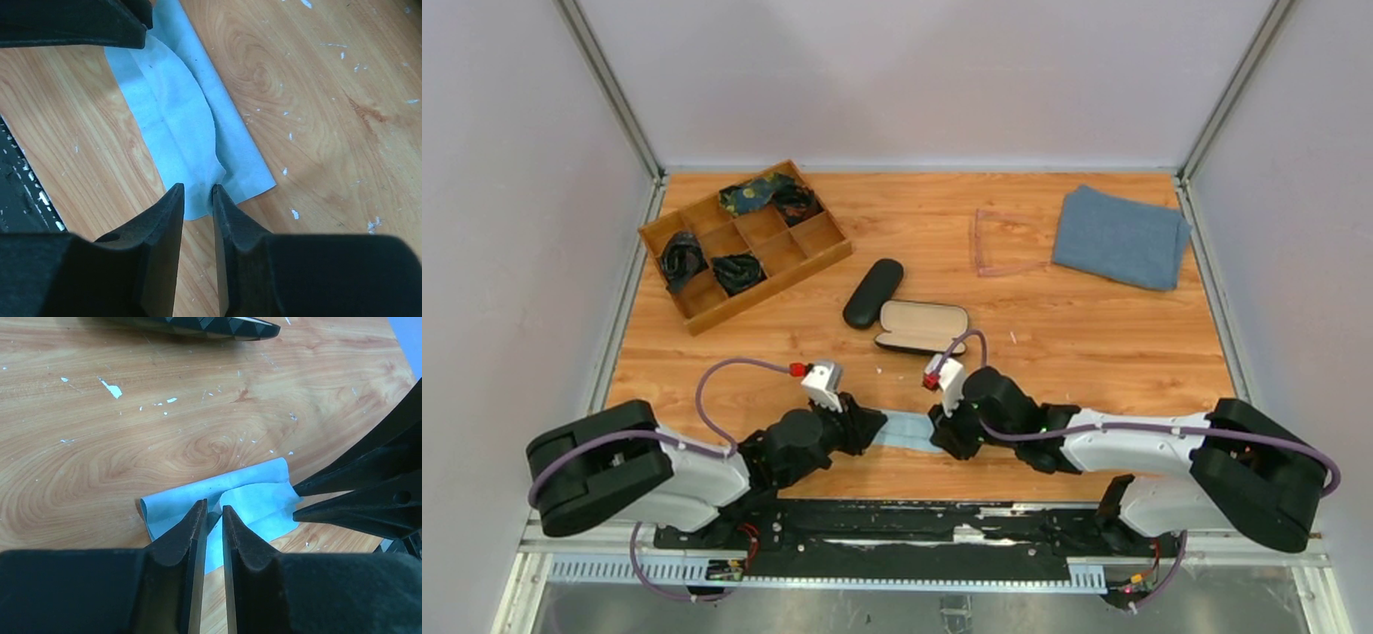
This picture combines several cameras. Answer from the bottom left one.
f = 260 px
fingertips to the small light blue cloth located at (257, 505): 6cm.
